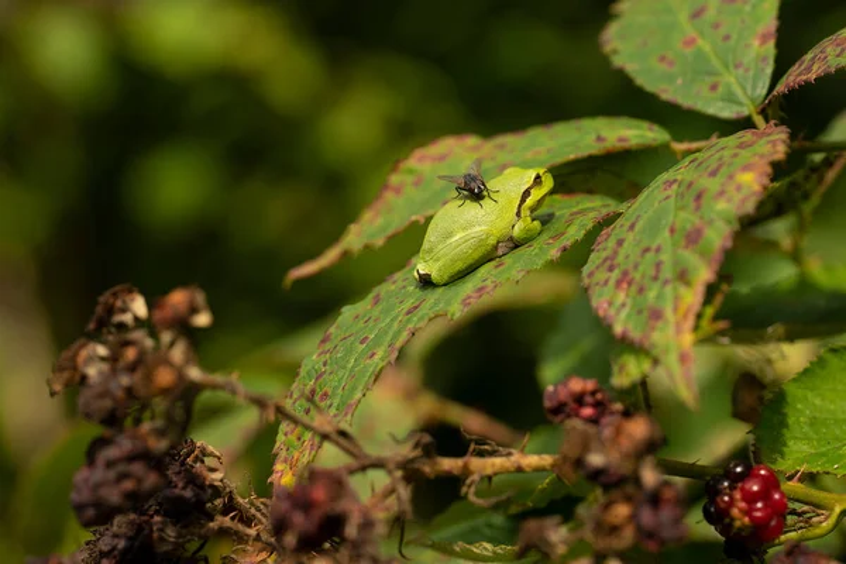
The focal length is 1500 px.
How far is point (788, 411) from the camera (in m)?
0.275
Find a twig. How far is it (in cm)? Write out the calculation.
Position in the image: (279, 411)
Endpoints: (191, 371), (365, 453)
Size in pixels = √((365 − 191)² + (453 − 371)²) = 192 px
Physical size ≈ 2.9 cm
Depth = focal length × physical size ÷ size in pixels = 1500 × 2.9 ÷ 192 = 22.7 cm
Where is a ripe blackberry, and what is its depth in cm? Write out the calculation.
Position in the image: (746, 505)
Endpoints: (726, 467), (764, 543)
Size in pixels = √((764 − 726)² + (543 − 467)²) = 85 px
Physical size ≈ 1.3 cm
Depth = focal length × physical size ÷ size in pixels = 1500 × 1.3 ÷ 85 = 22.9 cm
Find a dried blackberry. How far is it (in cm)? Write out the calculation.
Position in the image: (117, 477)
Endpoints: (76, 516), (160, 439)
Size in pixels = √((160 − 76)² + (516 − 439)²) = 114 px
Physical size ≈ 1.7 cm
Depth = focal length × physical size ÷ size in pixels = 1500 × 1.7 ÷ 114 = 22.4 cm
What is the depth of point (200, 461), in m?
0.244
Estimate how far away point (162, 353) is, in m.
0.227
